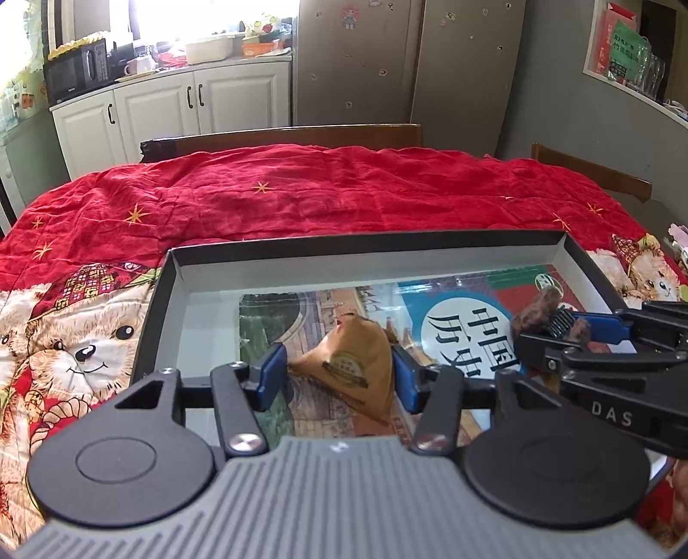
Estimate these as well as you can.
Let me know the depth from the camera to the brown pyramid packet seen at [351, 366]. 13.2 cm
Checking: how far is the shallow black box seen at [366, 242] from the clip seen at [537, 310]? 11.9 cm
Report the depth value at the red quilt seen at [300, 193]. 30.0 cm
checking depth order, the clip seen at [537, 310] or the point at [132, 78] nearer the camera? the clip seen at [537, 310]
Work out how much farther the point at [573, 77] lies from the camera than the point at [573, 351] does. 67.2 cm
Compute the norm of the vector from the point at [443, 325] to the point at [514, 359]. 5.3 cm
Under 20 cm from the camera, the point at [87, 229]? no
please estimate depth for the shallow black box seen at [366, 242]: 20.8 cm
